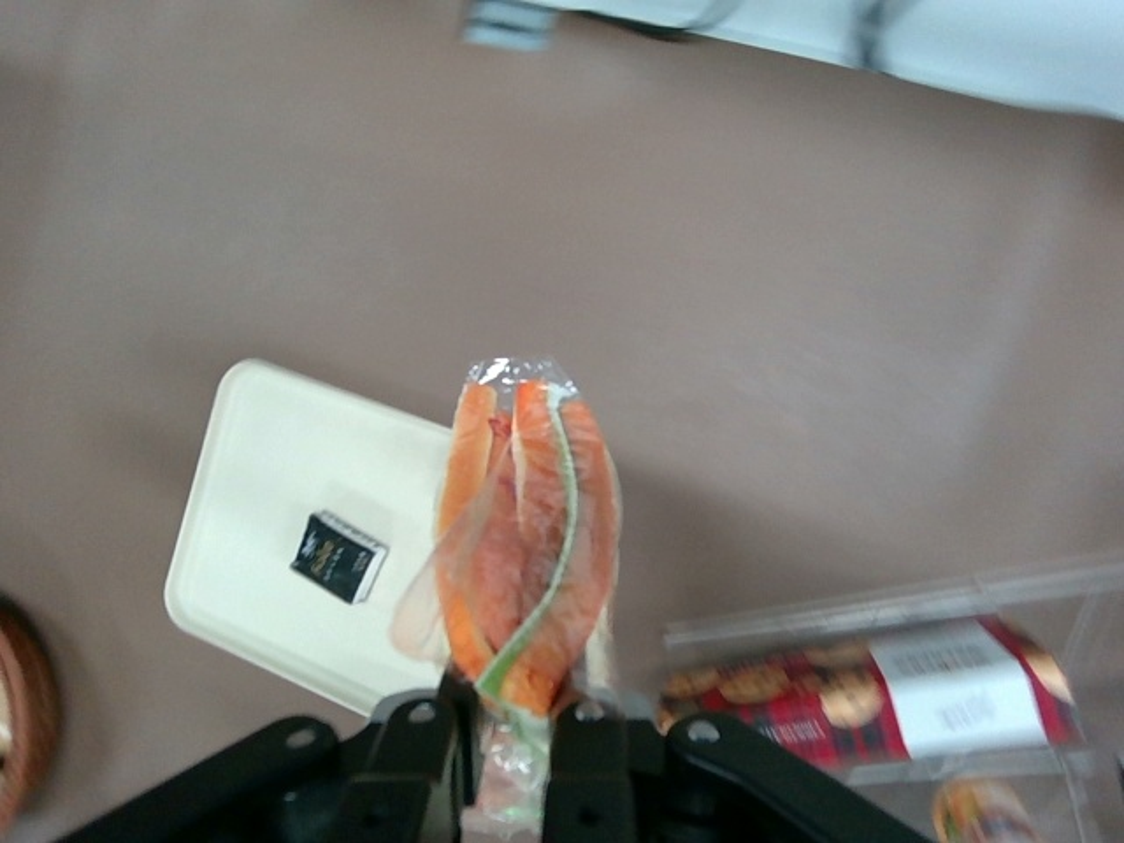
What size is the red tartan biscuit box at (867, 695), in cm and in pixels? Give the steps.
Actual size: about 23.9 cm
Endpoints: (660, 716), (1060, 676)
Size in pixels = sqrt((1060 - 660)^2 + (716 - 676)^2) = 402 px
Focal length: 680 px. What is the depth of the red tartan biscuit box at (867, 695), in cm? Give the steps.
Depth = focal length * actual size / size in pixels = 680 * 23.9 / 402 = 40.4 cm
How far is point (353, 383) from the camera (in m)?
0.62
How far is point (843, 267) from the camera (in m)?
0.51
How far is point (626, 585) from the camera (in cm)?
55.2
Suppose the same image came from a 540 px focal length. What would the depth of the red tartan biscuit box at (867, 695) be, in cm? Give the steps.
Depth = focal length * actual size / size in pixels = 540 * 23.9 / 402 = 32.1 cm
